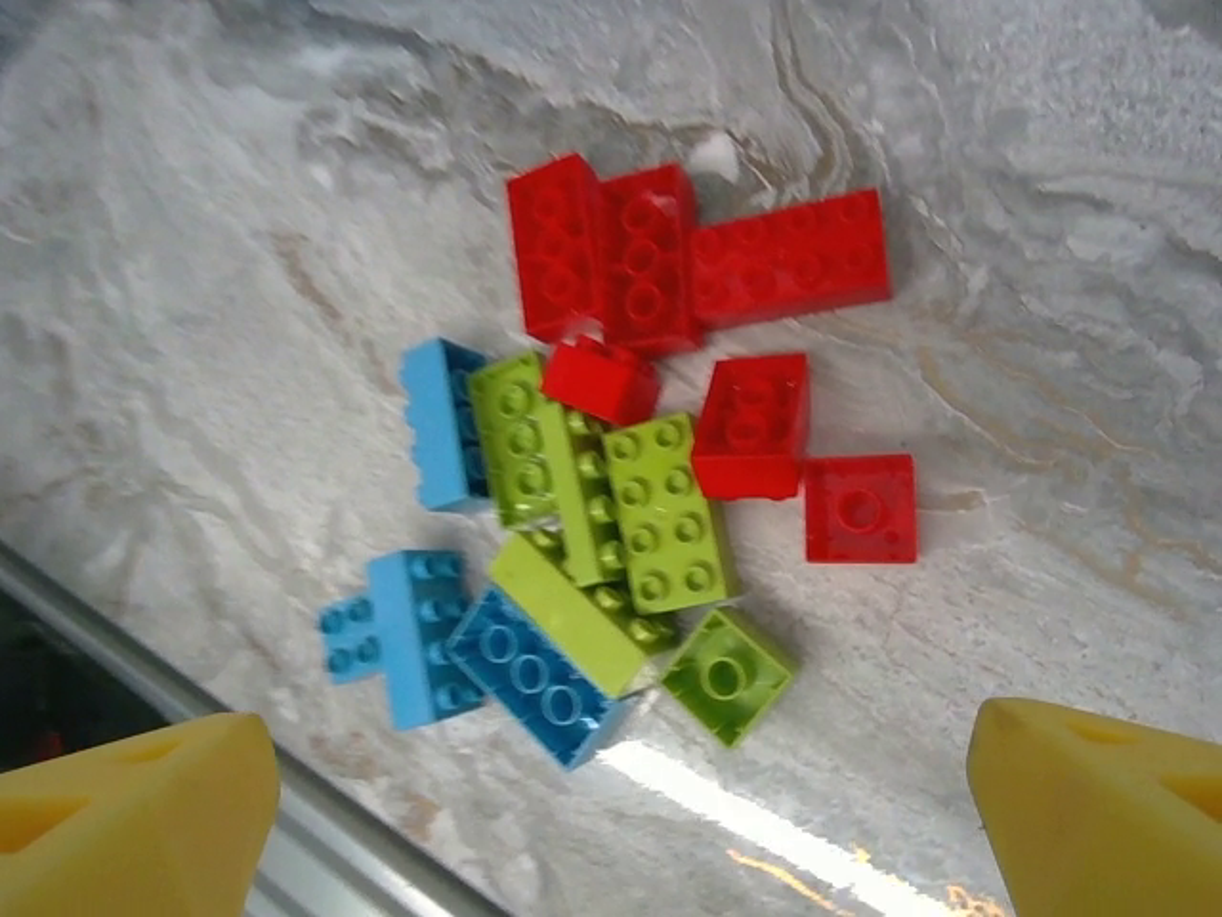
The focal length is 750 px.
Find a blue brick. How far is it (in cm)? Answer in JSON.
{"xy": [434, 371], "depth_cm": 28.1}
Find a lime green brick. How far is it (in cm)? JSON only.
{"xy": [592, 625], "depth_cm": 24.2}
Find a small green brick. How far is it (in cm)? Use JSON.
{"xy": [680, 564], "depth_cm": 24.5}
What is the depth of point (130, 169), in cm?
42.9
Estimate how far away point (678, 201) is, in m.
0.256
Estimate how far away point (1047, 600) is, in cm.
21.7
